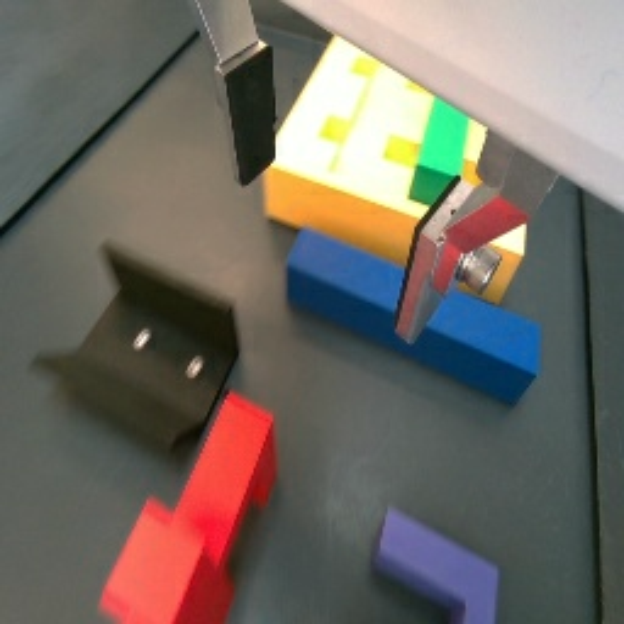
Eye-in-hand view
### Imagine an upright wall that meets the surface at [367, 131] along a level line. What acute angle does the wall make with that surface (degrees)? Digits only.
90

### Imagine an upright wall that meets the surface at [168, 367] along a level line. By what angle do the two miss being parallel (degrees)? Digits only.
88

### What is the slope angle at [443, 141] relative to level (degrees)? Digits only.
2

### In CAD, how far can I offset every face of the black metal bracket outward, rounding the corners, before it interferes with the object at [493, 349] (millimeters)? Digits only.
55

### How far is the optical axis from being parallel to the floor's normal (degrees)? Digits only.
37

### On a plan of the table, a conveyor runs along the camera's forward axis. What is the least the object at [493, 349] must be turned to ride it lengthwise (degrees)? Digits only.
71

